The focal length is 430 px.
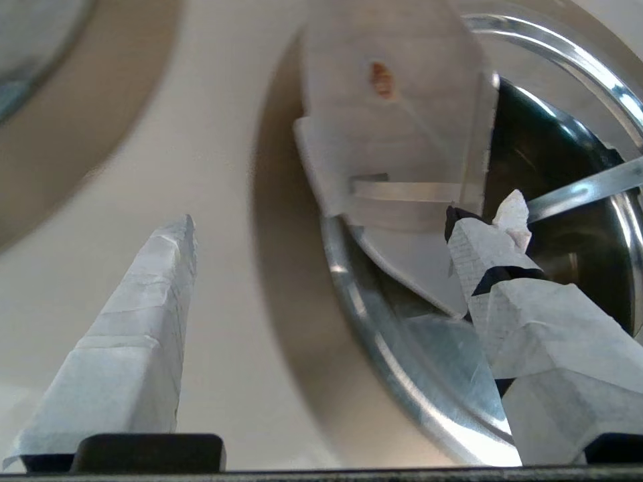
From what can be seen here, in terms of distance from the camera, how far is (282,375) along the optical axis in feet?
0.53

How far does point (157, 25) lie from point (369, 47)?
95 millimetres

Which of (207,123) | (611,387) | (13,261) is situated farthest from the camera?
(207,123)

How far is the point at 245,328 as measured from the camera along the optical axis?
159 millimetres

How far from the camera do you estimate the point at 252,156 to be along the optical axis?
0.18 m

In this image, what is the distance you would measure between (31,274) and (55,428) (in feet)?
0.32

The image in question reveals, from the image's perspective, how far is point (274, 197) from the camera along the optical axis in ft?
0.58

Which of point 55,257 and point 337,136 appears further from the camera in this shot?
point 337,136

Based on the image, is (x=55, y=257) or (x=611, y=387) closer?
(x=611, y=387)

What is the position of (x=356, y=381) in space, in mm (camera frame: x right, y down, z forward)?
(14, 56, 172)

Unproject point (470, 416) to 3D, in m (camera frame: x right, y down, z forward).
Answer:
(0.059, 0.070, 0.176)

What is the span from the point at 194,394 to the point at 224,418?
0.01 meters

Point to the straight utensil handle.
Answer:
(630, 174)

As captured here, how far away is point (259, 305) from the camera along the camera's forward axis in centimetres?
16.3

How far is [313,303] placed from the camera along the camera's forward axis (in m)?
0.17

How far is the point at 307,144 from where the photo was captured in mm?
185

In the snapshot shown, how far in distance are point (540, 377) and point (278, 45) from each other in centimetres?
17.0

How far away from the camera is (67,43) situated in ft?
0.51
